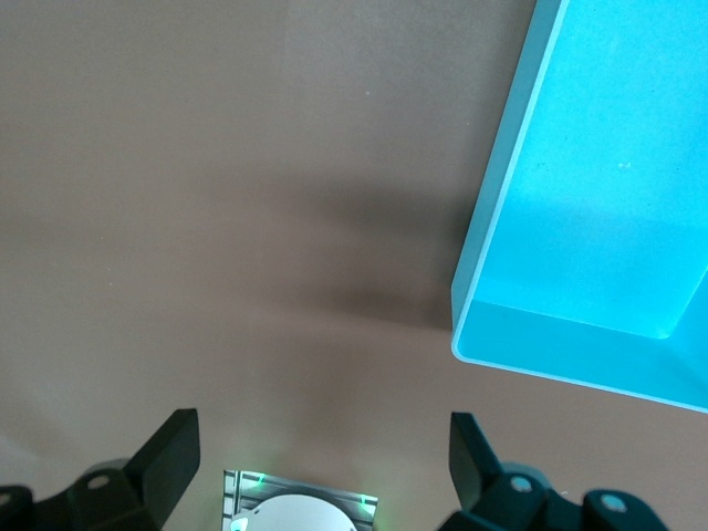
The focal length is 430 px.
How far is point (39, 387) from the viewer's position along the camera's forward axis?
1.674ft

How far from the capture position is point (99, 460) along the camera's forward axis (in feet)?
1.798

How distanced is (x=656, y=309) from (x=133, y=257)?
517 mm

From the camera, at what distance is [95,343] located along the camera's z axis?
478 millimetres

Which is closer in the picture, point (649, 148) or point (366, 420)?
point (649, 148)

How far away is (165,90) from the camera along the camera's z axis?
14.66 inches

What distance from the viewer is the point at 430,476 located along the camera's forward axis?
0.505m

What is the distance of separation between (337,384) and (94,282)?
281 millimetres

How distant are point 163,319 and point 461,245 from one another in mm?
321

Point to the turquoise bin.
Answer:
(487, 276)

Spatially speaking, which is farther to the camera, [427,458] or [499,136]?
[427,458]

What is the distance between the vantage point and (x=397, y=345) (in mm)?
443

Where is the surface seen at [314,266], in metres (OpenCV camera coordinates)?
(-0.041, -0.001, 0.420)

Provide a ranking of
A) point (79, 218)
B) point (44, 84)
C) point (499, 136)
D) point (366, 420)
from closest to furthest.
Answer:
point (499, 136)
point (44, 84)
point (79, 218)
point (366, 420)

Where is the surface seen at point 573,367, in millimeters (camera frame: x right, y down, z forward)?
(175, 81, 343)

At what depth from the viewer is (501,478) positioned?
10.9cm

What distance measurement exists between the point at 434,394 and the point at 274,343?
0.180 m

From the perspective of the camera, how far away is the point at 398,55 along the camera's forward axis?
0.346 metres
